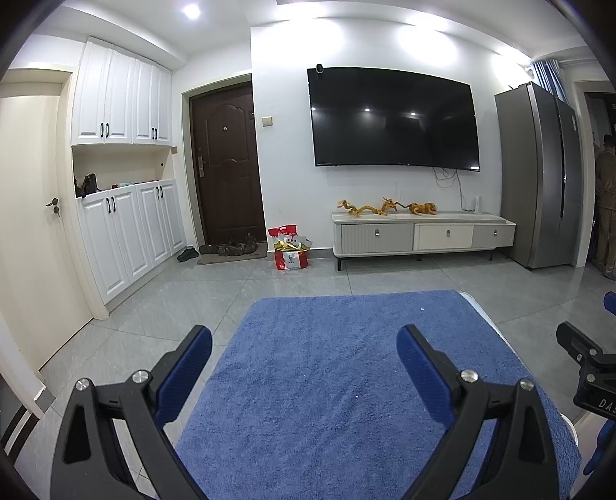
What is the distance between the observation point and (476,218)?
63.91 inches

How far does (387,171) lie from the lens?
179.5 cm

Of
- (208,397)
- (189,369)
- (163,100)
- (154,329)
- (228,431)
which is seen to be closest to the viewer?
(189,369)

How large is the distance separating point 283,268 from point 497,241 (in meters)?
1.997

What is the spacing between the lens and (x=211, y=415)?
27.9cm

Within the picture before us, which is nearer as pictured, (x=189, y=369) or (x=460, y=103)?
(x=189, y=369)

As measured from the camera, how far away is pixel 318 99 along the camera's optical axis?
157.4 centimetres

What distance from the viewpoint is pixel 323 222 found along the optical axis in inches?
78.74

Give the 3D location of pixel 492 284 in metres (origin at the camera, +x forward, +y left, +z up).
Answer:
(1.358, -1.412, -0.185)

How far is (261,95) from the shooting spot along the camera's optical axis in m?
1.660

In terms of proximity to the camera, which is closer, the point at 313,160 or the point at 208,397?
the point at 208,397

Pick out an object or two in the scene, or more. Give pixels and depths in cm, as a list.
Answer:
- brown door (227, 162): 246.6 cm
- low cabinet (420, 235): 170.2 cm
- wall-mounted television (395, 119): 158.1 cm
- blue towel (339, 369): 36.3 cm

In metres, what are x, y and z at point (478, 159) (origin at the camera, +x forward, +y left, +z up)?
(1.593, -1.601, 0.922)

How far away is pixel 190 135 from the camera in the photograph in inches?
91.82

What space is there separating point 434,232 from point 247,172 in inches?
79.28

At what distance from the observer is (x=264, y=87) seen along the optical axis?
1.629 metres

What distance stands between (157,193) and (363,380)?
8.281 feet

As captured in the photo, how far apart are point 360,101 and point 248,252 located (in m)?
1.787
